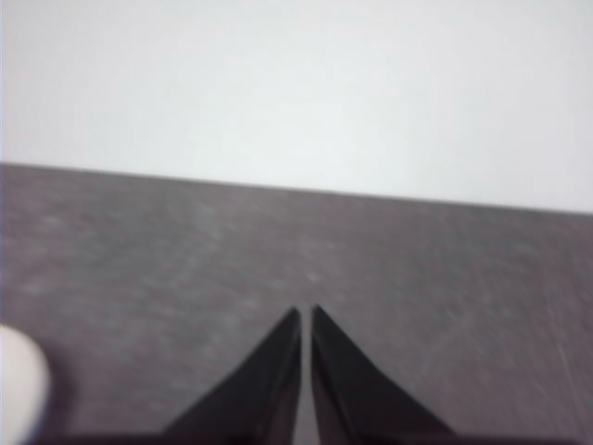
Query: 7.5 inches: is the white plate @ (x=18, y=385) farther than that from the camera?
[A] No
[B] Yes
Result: [B]
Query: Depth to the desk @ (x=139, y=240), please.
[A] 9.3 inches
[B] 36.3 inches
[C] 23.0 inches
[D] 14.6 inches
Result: [C]
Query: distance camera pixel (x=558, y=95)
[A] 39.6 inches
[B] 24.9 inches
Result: [B]
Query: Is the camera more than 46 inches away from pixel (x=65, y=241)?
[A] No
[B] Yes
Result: [A]
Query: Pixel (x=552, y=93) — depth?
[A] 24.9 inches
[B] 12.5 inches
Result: [A]
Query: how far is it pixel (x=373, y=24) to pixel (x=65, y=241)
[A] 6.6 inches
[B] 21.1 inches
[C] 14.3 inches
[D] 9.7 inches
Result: [B]
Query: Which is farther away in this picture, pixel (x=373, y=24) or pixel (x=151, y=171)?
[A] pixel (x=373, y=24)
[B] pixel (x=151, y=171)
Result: [B]
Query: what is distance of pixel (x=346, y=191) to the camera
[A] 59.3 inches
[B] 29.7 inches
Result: [B]
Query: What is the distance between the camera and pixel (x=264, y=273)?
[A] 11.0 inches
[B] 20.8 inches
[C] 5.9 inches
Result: [B]
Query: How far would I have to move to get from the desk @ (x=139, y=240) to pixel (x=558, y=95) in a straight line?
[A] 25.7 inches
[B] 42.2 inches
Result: [A]
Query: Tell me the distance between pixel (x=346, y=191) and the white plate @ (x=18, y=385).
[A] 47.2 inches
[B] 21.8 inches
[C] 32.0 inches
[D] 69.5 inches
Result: [B]
